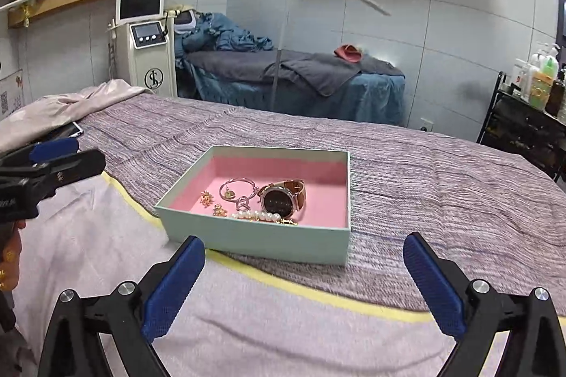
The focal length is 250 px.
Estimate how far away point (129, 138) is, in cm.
43.1
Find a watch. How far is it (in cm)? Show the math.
Location: (283, 198)
Edge pixels: (260, 204), (305, 196)
Size in the image = √((305 - 260)² + (204 - 196)²) = 46 px
Actual size ≈ 5.2 cm
Distance from the camera = focal length × actual size / size in the image = 250 × 5.2 / 46 = 28.3 cm
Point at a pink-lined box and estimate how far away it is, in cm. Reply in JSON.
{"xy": [319, 238], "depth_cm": 20.5}
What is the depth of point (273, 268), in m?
0.220
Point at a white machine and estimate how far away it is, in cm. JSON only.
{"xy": [143, 33], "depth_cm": 111.6}
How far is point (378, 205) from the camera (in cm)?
29.9
